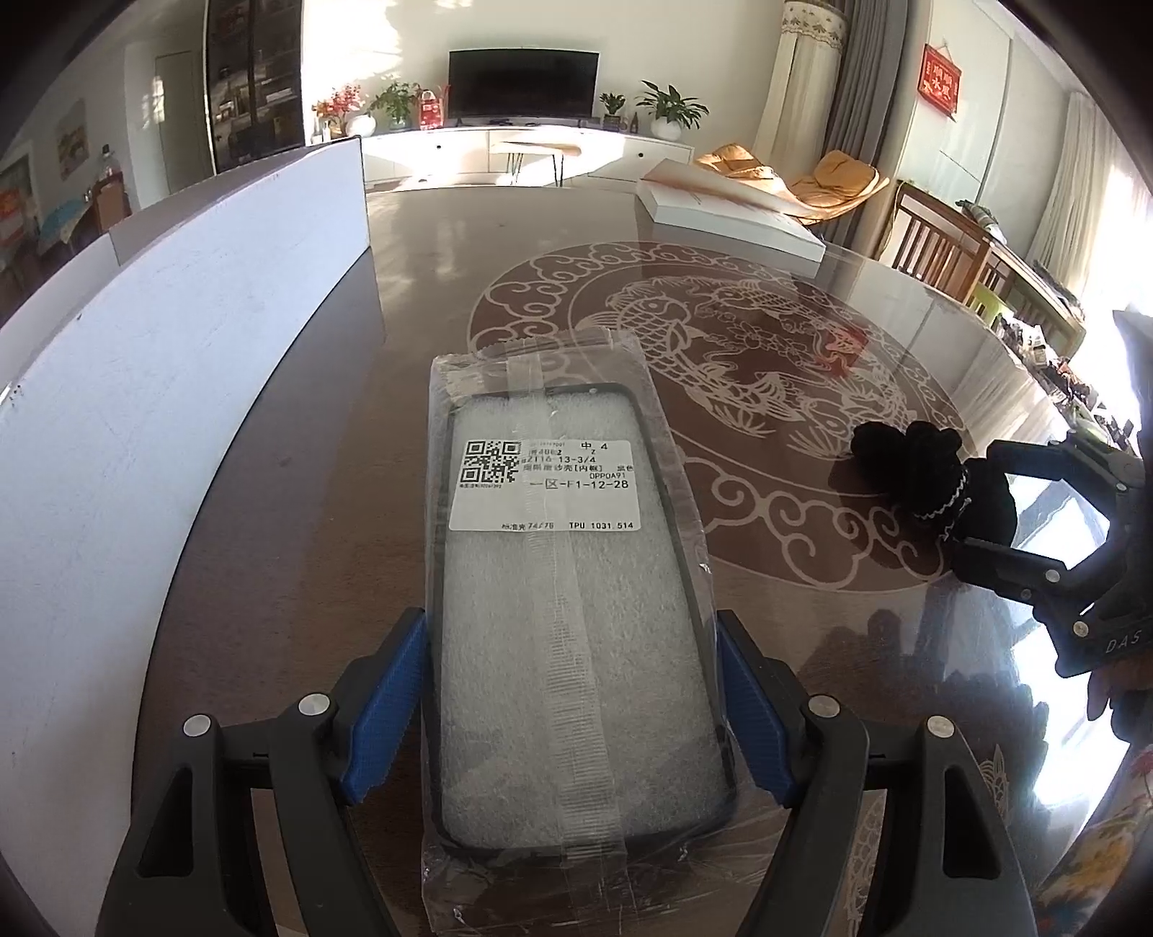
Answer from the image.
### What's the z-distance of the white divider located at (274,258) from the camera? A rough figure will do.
about 7 inches

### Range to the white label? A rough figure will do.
about 6 inches

